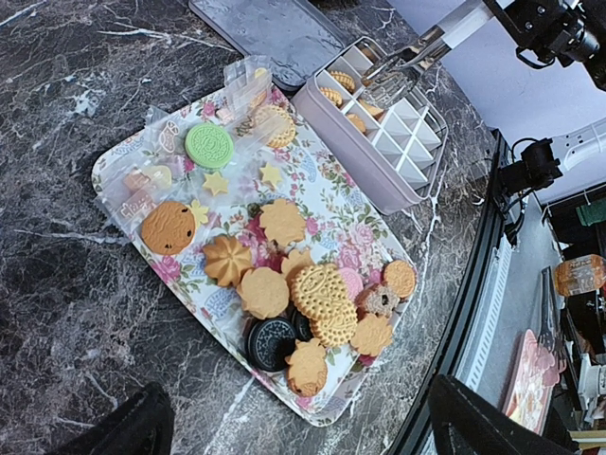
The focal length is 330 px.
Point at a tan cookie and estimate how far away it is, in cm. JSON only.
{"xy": [169, 227], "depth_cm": 23.3}
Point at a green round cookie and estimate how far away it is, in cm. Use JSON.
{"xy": [209, 144], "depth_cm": 27.1}
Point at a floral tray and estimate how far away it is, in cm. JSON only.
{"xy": [347, 234], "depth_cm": 33.5}
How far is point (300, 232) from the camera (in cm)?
28.6
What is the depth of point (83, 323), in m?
0.192
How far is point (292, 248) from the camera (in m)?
0.293
